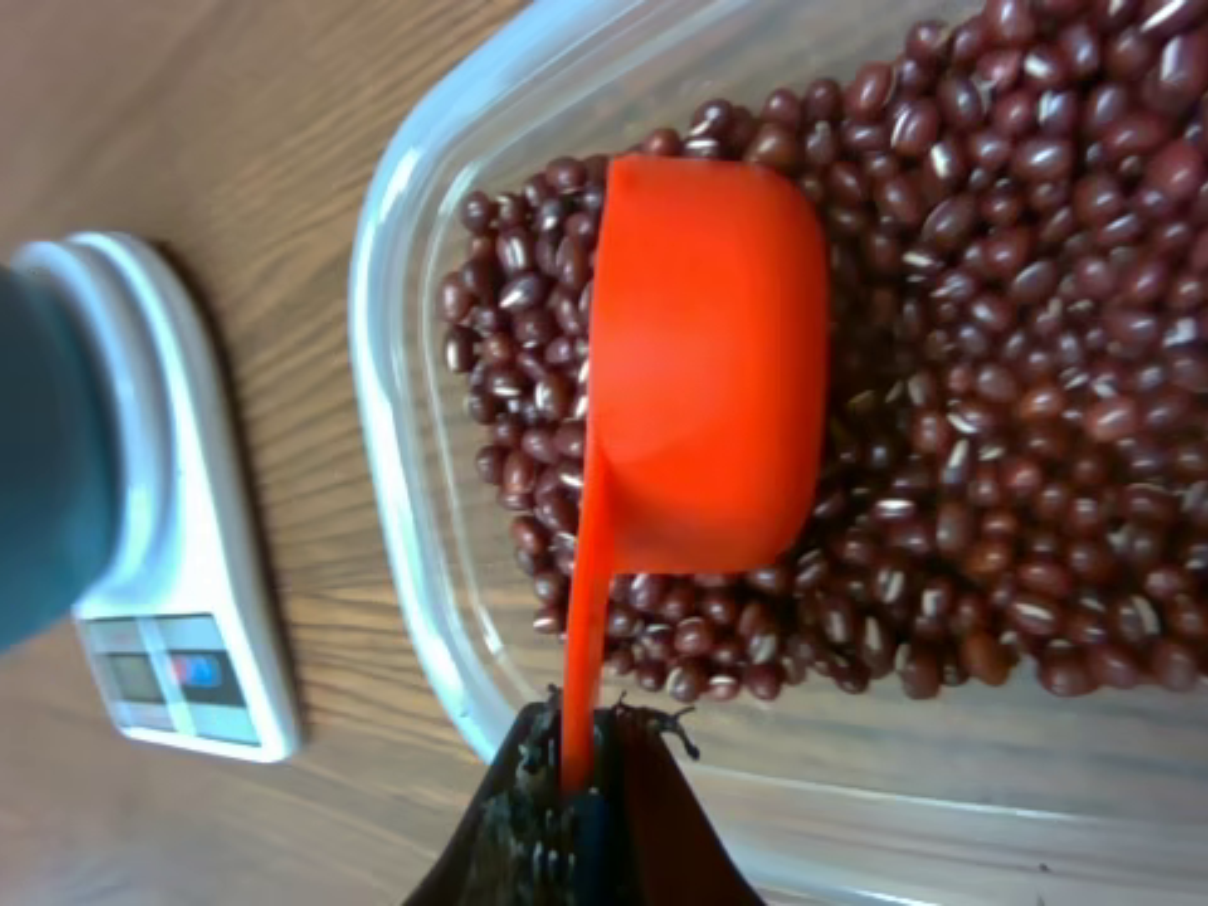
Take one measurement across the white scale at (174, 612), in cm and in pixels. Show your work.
Physical size ≈ 21.3 cm
Edge pixels: (89, 234), (203, 750)
Size in the image = √((203 − 89)² + (750 − 234)²) = 528 px
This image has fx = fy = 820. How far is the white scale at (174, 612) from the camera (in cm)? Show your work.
Distance = focal length × physical size ÷ size in the image = 820 × 21.3 ÷ 528 = 33.1 cm
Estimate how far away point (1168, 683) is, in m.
0.102
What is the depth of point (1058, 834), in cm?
14.9
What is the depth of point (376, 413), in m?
0.138
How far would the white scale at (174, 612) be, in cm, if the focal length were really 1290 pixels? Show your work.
Distance = focal length × physical size ÷ size in the image = 1290 × 21.3 ÷ 528 = 52.0 cm
